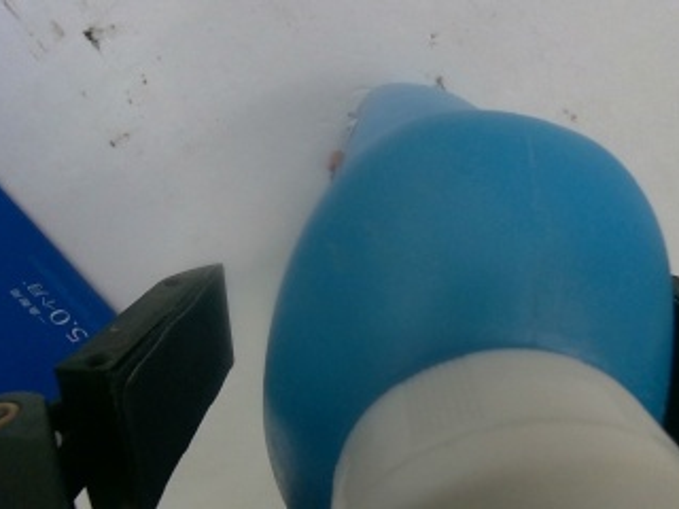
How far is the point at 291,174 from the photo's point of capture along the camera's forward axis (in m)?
0.21

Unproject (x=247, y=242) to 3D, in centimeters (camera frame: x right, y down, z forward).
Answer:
(-4.3, -0.6, 22.3)

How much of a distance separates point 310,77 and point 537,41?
0.316 feet

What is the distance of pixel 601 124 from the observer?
0.20 meters

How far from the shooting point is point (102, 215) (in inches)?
8.73

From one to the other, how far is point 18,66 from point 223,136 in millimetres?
87

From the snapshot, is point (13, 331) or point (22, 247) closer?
point (13, 331)

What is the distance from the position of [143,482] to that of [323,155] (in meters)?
0.16

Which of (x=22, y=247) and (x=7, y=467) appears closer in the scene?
(x=7, y=467)

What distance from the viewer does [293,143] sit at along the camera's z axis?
0.21m

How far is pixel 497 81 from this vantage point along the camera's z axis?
0.19 meters

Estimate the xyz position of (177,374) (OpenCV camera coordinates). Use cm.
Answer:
(-2.8, 2.1, 8.1)

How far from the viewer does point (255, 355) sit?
24.3 cm

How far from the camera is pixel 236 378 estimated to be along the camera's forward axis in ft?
0.81

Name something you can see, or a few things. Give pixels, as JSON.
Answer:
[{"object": "bottle", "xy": [478, 244]}]

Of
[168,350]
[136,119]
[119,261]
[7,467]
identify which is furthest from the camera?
[119,261]

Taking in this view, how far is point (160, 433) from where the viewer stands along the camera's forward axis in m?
0.07

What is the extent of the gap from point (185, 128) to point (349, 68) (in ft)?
0.25
